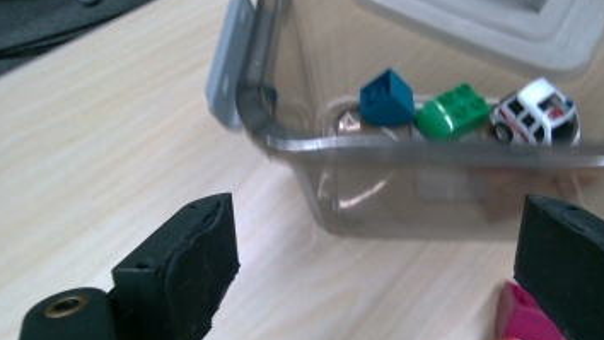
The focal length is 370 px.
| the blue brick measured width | 0.041 m. |
